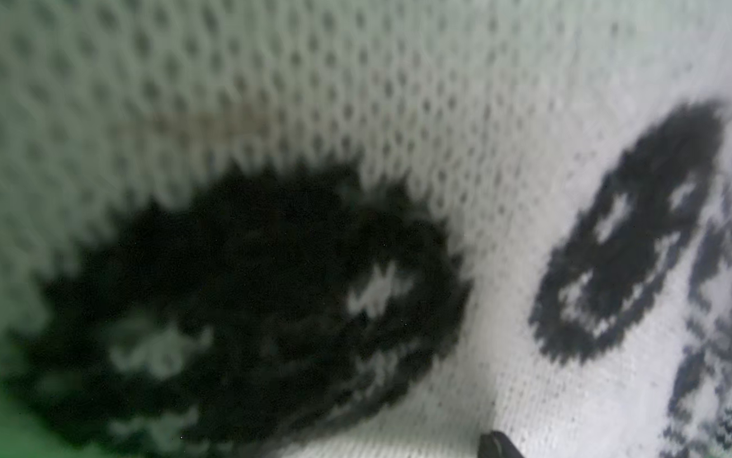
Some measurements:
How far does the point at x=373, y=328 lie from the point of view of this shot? 7.6 centimetres.
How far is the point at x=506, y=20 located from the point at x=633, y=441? 13.7 centimetres.
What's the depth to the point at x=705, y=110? 8.0 centimetres.
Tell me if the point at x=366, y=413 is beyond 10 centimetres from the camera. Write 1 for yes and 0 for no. 0
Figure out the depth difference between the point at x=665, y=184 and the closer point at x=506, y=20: 2.6 centimetres.
